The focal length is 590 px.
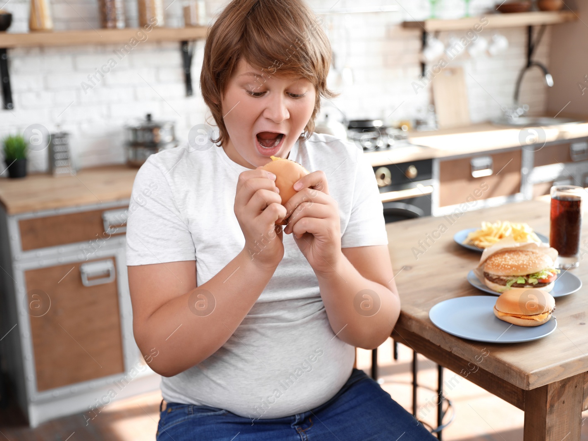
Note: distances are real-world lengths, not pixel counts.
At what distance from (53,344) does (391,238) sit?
4.83 ft

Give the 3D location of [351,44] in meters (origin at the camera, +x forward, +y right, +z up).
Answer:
(3.47, 0.34, 1.04)

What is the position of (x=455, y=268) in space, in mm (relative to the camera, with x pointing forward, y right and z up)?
(1385, 378, -112)

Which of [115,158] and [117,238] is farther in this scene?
[115,158]

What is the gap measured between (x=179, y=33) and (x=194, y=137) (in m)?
0.50

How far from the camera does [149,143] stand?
8.87 feet

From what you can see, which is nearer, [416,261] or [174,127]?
[416,261]

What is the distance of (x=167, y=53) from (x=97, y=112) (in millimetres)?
467

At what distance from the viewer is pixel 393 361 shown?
2.79 metres

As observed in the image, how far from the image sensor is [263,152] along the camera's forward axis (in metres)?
1.15

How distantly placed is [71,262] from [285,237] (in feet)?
4.55

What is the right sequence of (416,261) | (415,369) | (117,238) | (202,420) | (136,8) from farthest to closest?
(136,8)
(117,238)
(415,369)
(416,261)
(202,420)

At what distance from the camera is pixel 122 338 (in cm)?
246

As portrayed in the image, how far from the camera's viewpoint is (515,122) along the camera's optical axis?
152 inches

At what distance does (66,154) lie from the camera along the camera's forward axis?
8.65 ft

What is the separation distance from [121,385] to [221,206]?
1.64 meters

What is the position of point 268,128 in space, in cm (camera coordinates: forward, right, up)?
(110, -5, 17)

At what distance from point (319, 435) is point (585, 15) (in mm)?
3717

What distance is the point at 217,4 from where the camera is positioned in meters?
3.06

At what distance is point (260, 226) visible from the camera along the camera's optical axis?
3.21 feet

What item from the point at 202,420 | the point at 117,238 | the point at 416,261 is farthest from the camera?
the point at 117,238

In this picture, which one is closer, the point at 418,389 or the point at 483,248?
the point at 483,248

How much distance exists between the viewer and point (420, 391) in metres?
2.50
